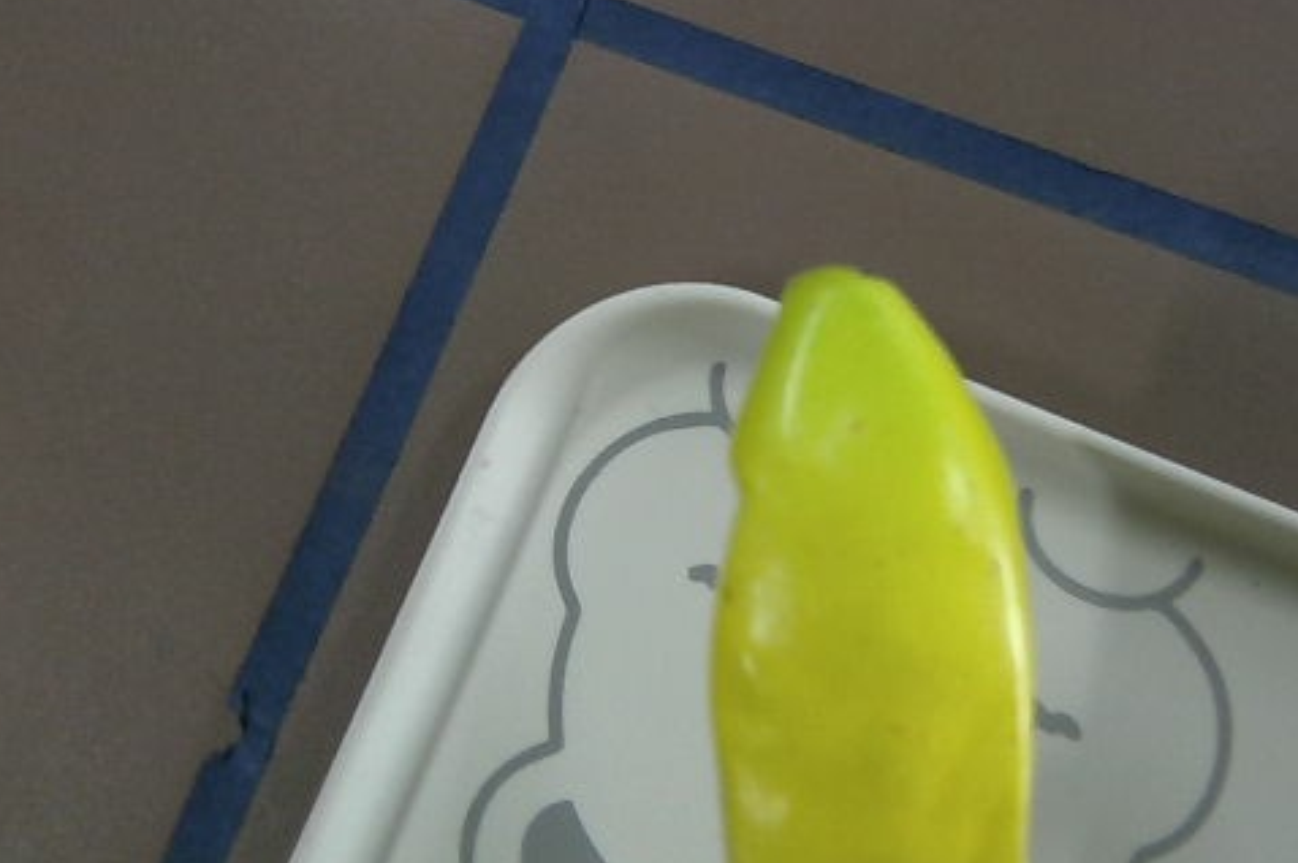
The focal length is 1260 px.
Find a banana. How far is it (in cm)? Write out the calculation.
Position in the image: (875, 655)
Edges: (718, 618), (1025, 609)
Span in pixels = sqrt((1025 - 718)^2 + (618 - 609)^2) = 307 px
Physical span ≈ 3.5 cm
Depth = focal length * physical span / span in pixels = 1260 * 3.5 / 307 = 14.4 cm
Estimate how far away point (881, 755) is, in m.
0.136
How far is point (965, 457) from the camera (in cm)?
14.6
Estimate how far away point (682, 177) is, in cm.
22.1
